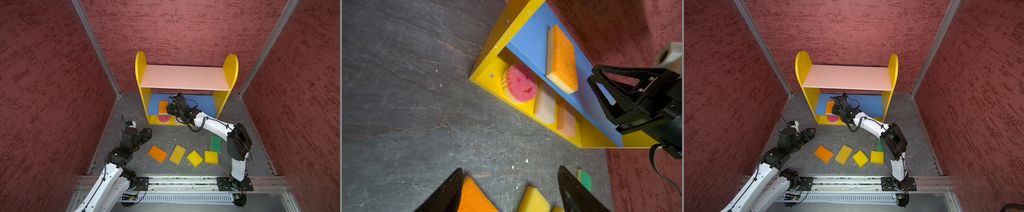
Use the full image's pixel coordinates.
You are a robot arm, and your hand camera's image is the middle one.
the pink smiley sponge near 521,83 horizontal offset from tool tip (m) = right 0.03
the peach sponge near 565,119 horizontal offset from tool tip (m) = right 0.19
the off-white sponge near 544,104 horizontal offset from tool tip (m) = right 0.11
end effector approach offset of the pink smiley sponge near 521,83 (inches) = 9
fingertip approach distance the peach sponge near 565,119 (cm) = 29
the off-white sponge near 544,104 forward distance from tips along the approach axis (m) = 0.26
